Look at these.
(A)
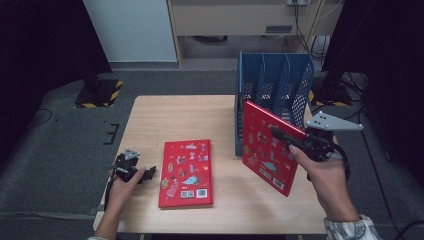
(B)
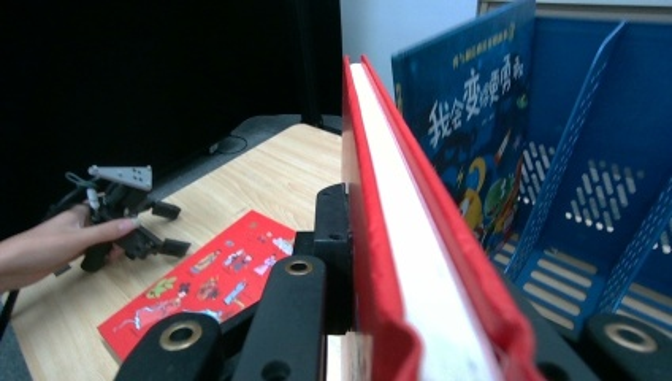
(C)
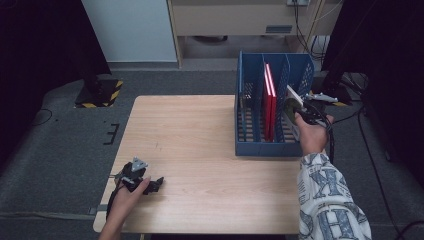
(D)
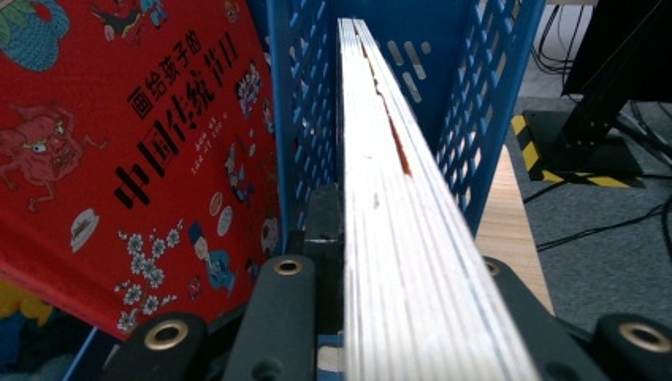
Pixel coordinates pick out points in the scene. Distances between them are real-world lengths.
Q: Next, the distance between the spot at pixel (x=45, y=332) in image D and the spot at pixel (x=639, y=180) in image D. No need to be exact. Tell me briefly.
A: Approximately 1461 millimeters.
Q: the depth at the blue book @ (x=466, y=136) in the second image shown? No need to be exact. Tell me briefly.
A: About 302 millimeters.
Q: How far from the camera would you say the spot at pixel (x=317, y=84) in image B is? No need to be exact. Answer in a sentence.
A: I'd say 1749 millimeters.
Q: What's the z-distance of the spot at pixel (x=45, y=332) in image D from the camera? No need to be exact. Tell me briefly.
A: Depth: 185 millimeters.
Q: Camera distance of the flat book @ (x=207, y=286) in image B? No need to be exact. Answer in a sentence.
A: It's roughly 427 millimeters from the lens.
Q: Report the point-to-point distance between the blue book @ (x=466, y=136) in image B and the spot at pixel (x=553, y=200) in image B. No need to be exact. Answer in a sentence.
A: It comes to 200 millimeters.
